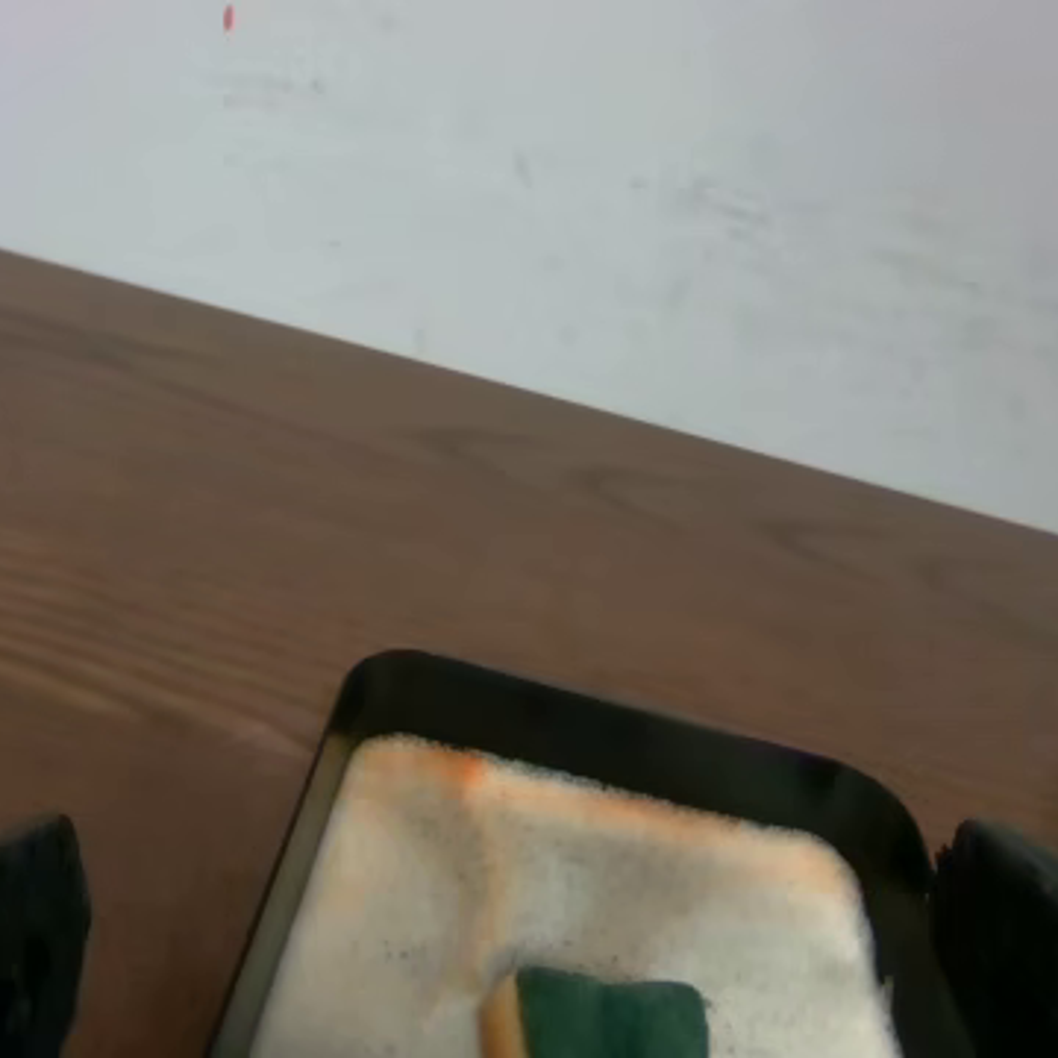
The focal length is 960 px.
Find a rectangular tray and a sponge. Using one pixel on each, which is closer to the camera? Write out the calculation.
Rectangular tray: at (456, 703), depth: about 31.5 cm
Sponge: at (553, 1015), depth: about 23.3 cm
Comparison: 23.3 < 31.5
Closer to the camera: sponge
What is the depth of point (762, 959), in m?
0.288
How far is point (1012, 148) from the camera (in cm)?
49.6
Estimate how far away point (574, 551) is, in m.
0.455
